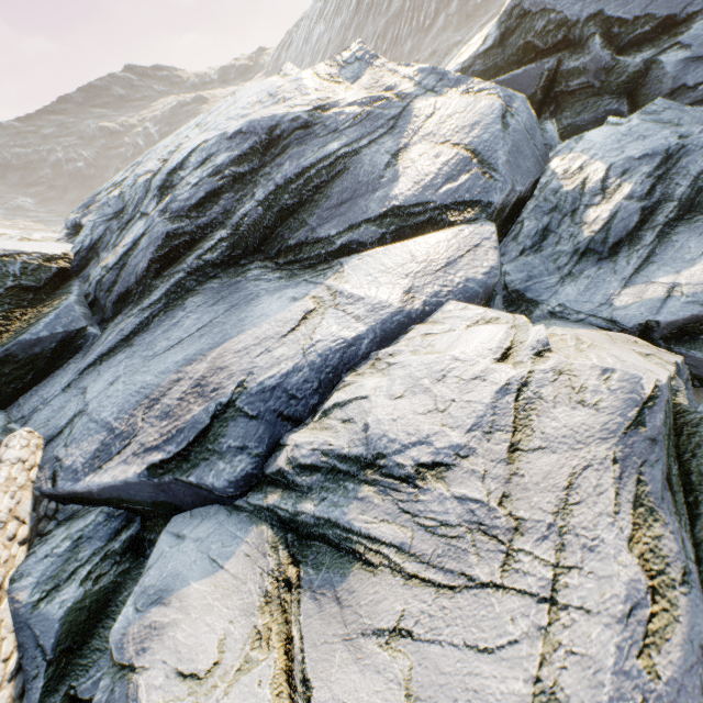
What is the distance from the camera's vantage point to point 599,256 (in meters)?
7.34

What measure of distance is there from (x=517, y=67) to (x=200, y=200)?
1286 centimetres

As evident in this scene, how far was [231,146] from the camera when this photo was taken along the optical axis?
10.0 meters

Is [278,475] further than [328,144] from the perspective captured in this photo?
No

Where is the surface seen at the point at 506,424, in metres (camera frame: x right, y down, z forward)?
(1.52, 0.72, 3.45)

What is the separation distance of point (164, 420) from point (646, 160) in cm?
1100

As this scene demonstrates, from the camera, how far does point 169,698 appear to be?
3480mm

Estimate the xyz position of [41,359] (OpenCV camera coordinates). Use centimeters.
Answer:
(-786, 21, 890)

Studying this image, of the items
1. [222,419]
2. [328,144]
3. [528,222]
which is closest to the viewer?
[222,419]

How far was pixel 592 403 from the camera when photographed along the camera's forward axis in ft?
10.3

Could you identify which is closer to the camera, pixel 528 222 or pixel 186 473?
pixel 186 473

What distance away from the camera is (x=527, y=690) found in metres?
2.24

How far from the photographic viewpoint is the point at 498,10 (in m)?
51.8

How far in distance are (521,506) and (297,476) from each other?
109 inches

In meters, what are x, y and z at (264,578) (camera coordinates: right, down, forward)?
(-1.03, 2.68, 4.16)

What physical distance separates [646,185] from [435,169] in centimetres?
435

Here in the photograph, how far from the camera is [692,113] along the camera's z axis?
26.8ft

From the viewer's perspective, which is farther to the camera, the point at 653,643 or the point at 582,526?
the point at 582,526

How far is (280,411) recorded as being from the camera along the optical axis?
5.56 m

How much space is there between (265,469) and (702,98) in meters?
14.0

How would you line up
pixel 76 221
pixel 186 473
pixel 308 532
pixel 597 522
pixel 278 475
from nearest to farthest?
pixel 597 522 < pixel 308 532 < pixel 278 475 < pixel 186 473 < pixel 76 221

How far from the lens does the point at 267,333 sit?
261 inches

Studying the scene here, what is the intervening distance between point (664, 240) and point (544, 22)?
10.3 m
